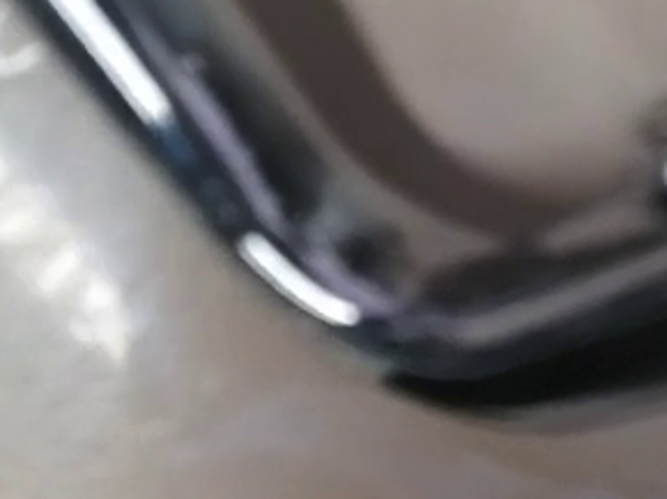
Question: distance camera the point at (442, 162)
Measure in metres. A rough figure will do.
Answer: Roughly 0.07 metres

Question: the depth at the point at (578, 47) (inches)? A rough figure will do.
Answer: Roughly 3 inches

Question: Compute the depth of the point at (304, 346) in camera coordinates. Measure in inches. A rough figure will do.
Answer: Roughly 3 inches

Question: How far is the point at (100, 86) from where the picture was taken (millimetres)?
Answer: Roughly 67 millimetres

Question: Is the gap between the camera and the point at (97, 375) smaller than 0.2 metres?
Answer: Yes

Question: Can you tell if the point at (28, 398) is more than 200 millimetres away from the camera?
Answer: No

